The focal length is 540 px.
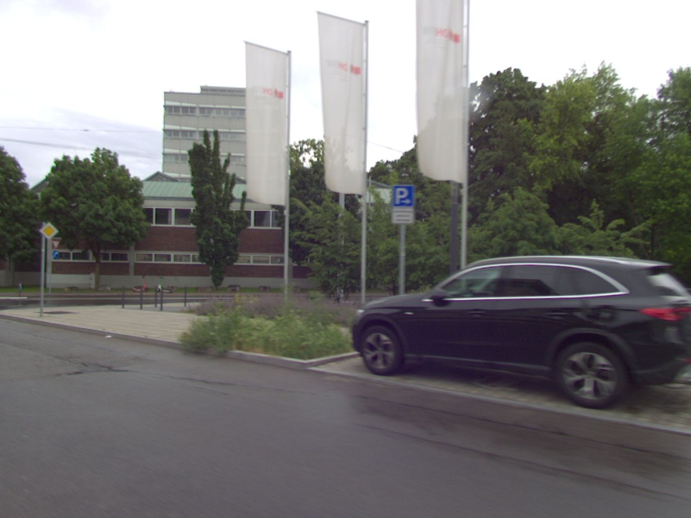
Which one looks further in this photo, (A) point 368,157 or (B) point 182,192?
(B) point 182,192

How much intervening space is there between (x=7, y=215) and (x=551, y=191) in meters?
53.1

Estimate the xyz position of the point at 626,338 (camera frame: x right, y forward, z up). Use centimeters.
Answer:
(296, 574, -81)

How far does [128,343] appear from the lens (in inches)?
437

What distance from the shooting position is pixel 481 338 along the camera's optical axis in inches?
263

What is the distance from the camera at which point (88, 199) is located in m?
41.1

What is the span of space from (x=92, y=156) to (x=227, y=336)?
128 ft

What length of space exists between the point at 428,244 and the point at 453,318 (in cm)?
1836

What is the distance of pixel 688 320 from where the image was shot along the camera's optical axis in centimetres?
563

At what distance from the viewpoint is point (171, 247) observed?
48917mm

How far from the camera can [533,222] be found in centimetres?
2352

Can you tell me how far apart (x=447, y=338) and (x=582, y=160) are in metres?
48.4

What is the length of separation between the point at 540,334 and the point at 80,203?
41.3m

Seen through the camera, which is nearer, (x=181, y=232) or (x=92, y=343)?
(x=92, y=343)

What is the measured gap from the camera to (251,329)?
1009cm

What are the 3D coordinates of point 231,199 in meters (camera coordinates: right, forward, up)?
(-9.54, 45.32, 4.89)

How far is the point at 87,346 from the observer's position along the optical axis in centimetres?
1089

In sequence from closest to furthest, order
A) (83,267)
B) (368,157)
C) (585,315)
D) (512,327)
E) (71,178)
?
(585,315), (512,327), (368,157), (71,178), (83,267)

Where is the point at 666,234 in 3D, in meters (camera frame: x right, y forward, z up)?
(25.80, 43.90, 1.88)

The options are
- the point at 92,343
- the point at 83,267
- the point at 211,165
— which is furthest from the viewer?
the point at 83,267

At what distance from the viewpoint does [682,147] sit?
40.6 meters

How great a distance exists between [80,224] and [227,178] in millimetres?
11441

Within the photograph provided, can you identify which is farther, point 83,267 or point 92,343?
point 83,267
